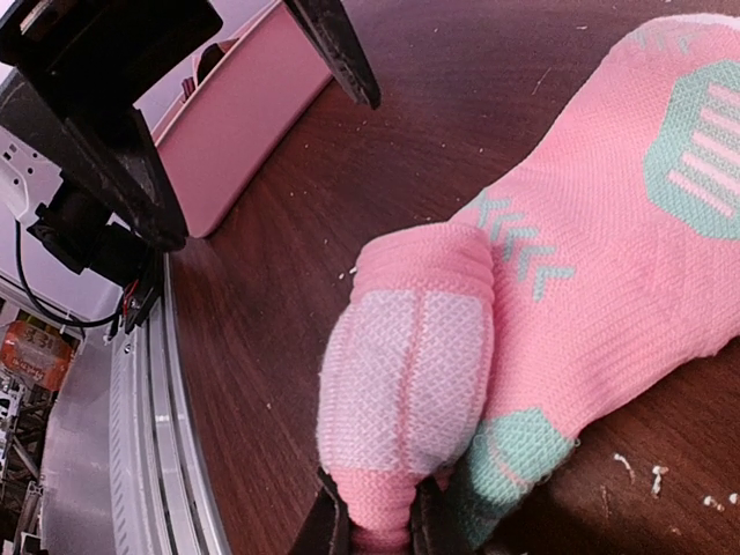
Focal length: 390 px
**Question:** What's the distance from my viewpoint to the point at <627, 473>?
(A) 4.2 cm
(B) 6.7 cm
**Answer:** (B) 6.7 cm

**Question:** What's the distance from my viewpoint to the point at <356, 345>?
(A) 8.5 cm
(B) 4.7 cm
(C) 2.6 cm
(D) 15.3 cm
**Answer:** (A) 8.5 cm

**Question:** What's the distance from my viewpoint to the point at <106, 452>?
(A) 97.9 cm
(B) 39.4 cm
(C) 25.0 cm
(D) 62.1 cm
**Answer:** (C) 25.0 cm

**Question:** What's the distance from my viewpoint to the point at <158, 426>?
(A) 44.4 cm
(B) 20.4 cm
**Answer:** (B) 20.4 cm

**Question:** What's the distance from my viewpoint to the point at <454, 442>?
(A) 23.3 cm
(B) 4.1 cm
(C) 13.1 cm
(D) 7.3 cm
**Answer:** (D) 7.3 cm

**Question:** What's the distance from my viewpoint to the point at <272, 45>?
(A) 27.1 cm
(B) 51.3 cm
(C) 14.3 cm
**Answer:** (A) 27.1 cm

